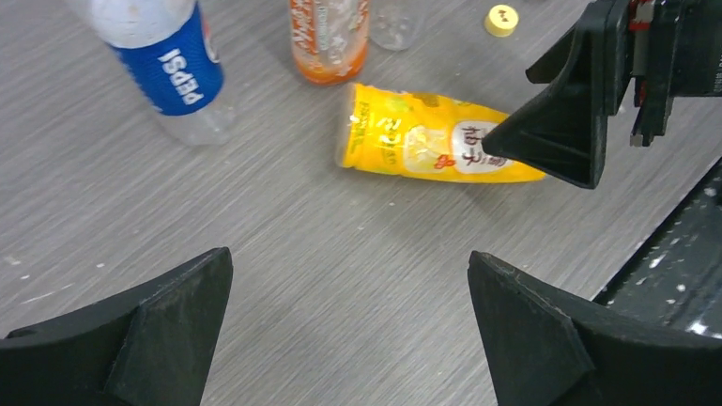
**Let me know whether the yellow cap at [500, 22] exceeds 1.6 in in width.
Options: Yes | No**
No

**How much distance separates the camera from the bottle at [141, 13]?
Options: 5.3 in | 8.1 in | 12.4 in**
8.1 in

